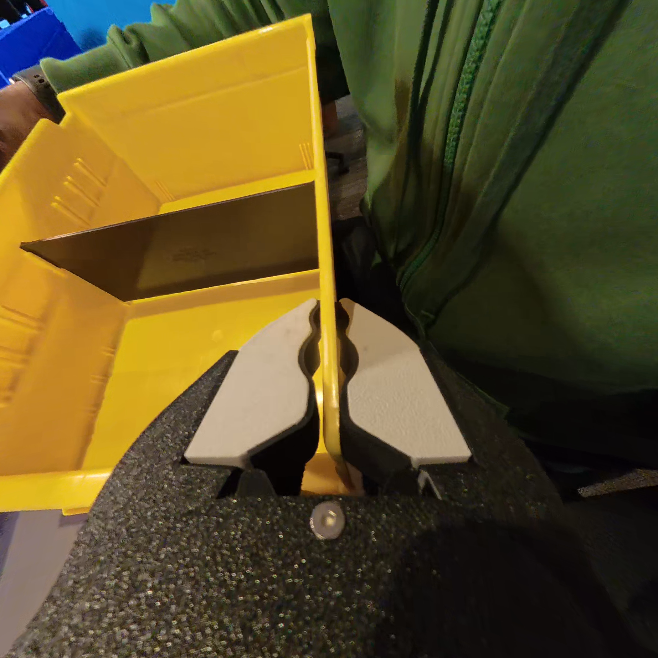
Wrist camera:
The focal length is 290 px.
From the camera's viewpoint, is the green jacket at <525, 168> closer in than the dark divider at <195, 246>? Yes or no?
yes

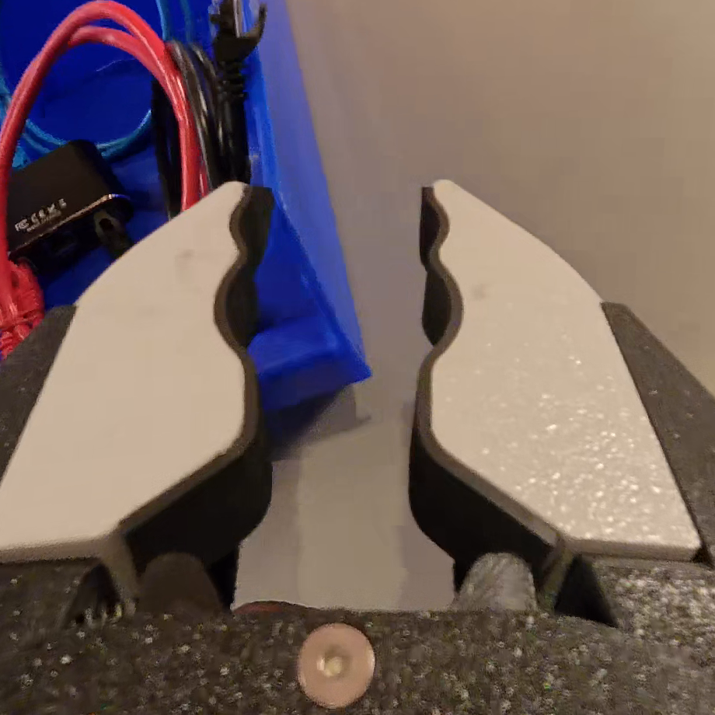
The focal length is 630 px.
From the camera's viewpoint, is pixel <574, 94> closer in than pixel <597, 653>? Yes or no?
no

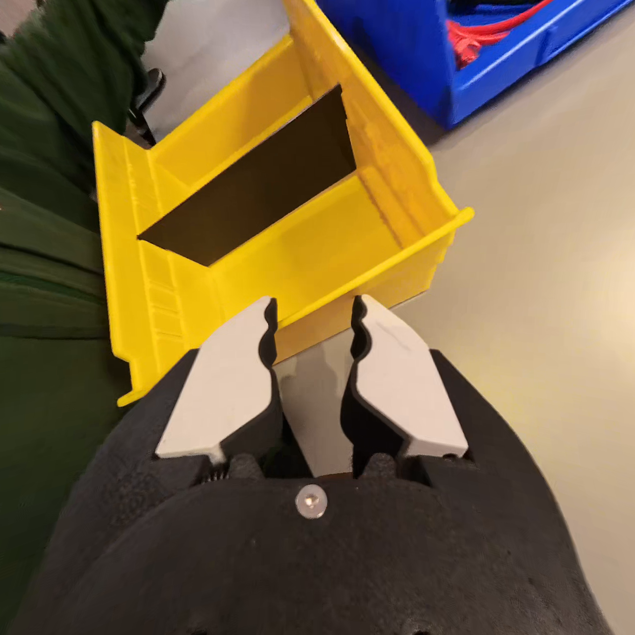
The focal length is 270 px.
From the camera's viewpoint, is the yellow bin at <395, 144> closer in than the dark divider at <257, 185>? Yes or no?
yes

